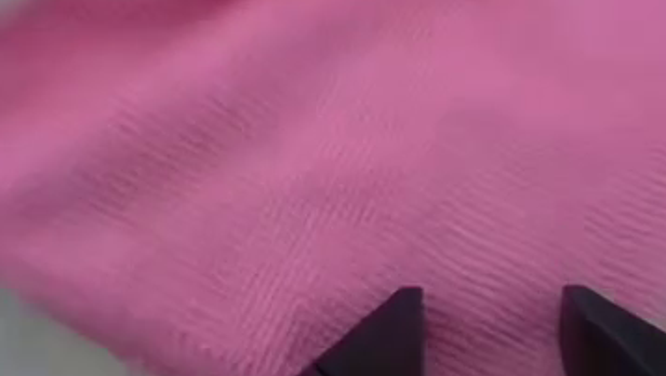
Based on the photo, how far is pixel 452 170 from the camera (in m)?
0.117

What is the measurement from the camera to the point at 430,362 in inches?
4.17

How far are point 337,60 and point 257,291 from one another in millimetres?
50

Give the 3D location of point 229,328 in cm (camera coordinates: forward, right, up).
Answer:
(11.1, -1.8, -2.5)

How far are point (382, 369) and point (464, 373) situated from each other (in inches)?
1.54

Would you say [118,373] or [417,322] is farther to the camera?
[118,373]

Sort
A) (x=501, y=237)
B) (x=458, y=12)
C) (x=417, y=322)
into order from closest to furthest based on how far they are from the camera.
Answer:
(x=417, y=322) → (x=501, y=237) → (x=458, y=12)

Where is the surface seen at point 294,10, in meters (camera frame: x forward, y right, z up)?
(0.132, -0.008, 0.038)

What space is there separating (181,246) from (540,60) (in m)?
0.083

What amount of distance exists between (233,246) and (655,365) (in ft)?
0.251

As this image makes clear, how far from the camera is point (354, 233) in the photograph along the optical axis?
0.378 feet

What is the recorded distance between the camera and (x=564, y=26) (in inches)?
5.07

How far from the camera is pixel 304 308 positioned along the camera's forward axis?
111 millimetres

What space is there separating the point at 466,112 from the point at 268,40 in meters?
0.043

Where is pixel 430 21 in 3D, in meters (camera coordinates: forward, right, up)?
(0.131, 0.021, 0.036)

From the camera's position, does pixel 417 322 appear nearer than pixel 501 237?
Yes

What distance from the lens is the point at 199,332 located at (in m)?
0.111

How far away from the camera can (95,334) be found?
118 millimetres

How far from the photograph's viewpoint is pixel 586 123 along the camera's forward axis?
119mm

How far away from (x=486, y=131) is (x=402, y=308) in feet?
0.148

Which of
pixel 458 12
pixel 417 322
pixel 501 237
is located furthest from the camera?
pixel 458 12

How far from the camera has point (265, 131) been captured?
0.407 ft

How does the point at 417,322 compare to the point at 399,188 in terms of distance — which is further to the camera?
the point at 399,188
